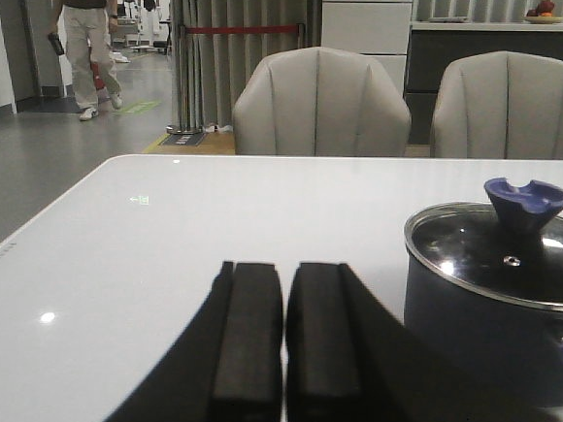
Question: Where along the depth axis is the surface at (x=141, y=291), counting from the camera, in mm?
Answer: 479 mm

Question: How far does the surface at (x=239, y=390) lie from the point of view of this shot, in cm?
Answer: 7.2 cm

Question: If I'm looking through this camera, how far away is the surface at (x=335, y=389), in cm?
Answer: 7.6 cm

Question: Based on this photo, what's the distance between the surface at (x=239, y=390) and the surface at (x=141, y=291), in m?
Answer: 0.431 m

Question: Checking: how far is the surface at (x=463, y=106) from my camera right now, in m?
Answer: 1.253 m

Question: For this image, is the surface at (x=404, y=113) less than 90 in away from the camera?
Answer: yes

